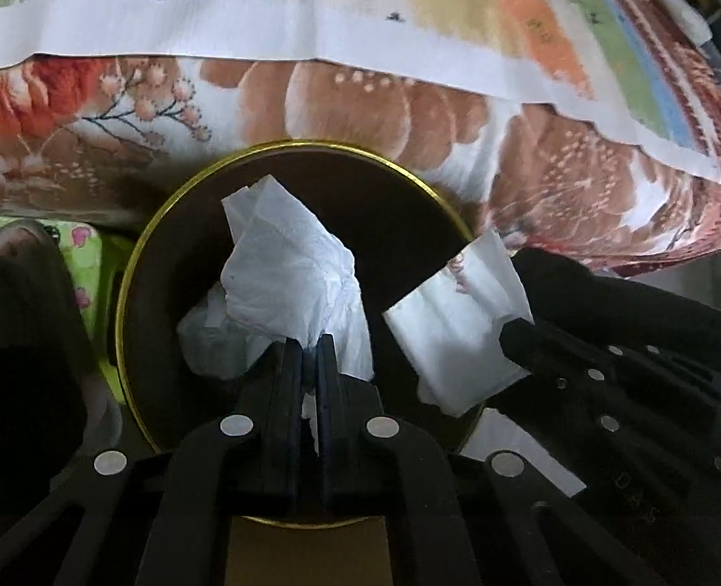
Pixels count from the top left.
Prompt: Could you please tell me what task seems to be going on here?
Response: Putting used tissues into a bin

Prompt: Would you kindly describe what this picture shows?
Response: Black grippers hold white tissues over a dark, round container with a gold-coloured rim, beside fabric with a floral pattern.

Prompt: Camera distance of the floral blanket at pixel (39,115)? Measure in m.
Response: 0.159 meters

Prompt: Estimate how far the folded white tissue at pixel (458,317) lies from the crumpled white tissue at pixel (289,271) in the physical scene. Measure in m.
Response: 0.080 meters

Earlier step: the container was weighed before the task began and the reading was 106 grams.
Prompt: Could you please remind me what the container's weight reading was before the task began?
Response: The container's weight reading was 106 grams.

